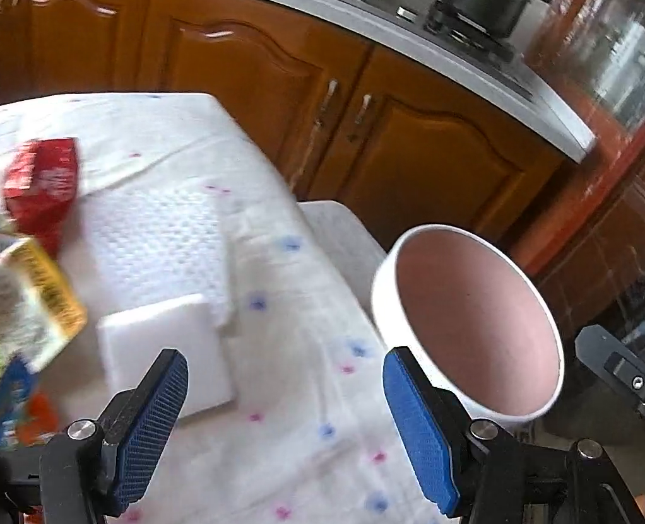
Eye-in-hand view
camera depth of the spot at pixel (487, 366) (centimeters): 41.3
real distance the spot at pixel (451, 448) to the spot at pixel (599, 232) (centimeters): 75.6
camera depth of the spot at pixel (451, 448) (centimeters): 7.4
